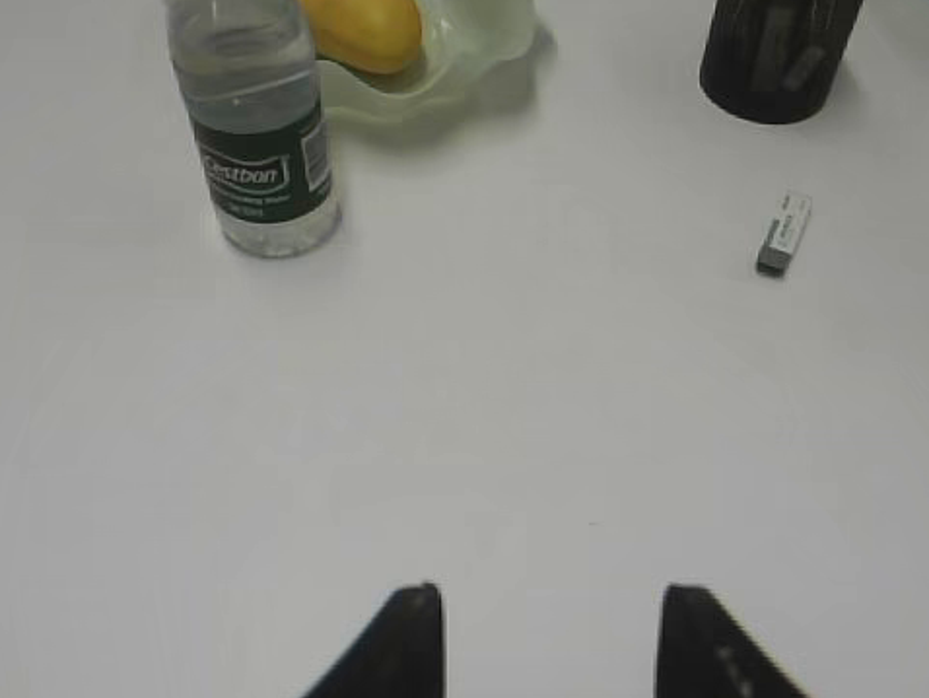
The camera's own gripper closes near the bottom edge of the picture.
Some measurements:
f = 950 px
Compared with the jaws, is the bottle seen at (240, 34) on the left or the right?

Left

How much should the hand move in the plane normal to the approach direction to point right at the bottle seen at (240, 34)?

Left: 0.125 m, up: 0.076 m

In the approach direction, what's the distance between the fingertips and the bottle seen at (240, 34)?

Approx. 0.316 m

